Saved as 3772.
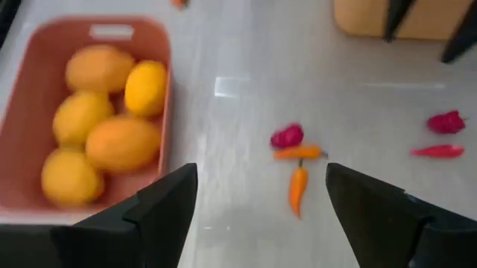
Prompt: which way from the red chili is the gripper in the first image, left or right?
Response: left

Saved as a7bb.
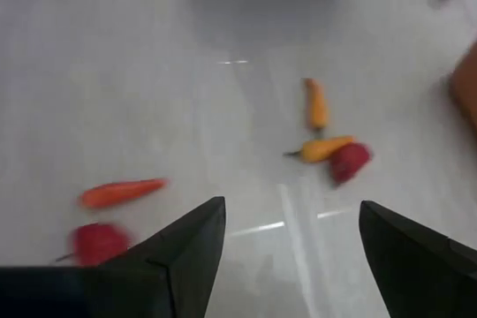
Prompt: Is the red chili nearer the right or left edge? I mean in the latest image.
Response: left

